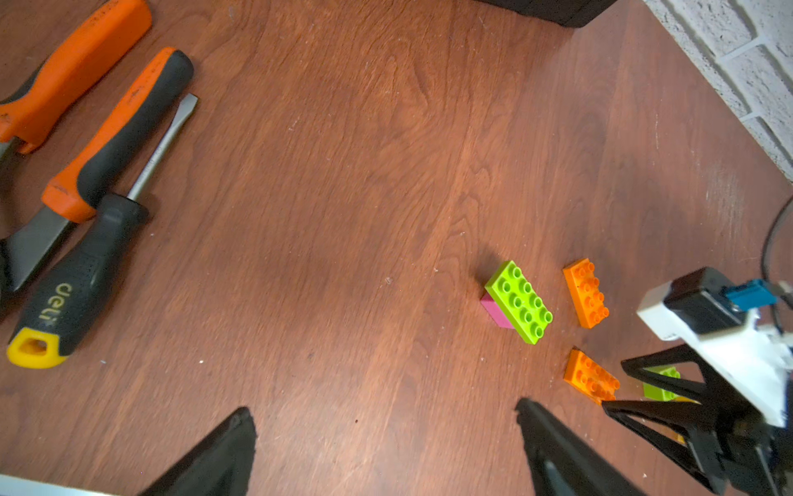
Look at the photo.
to point at the black-handled screwdriver seen at (70, 296) how must the gripper move in left right and up down
Answer:
left 15.6 cm and up 1.1 cm
On which side, left or right, of the fingers is the pink brick seen at (488, 302)?
Answer:
right
Where's the lime-green brick seen at (508, 286) relative to the claw, left or right?
Answer:
right
Report the depth value at the pink brick seen at (488, 302).
Answer:
approx. 24.3 cm
Report the distance the lime-green brick seen at (508, 286) lies ahead of the fingertips along the gripper's heading.
Answer:
approx. 13.3 cm
How far forward is the black-handled screwdriver seen at (70, 296), measured from the fingertips along where the gripper points?
Answer:
approx. 5.0 cm
